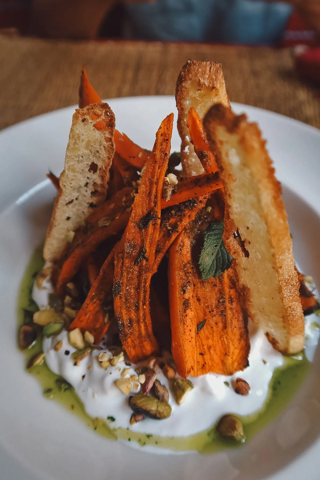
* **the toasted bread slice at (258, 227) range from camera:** 0.193m.
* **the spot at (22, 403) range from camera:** 0.221m.
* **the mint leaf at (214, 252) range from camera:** 0.226m.
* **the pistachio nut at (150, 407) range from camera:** 0.222m.
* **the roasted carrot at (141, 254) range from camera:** 0.216m.
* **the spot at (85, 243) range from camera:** 0.240m.
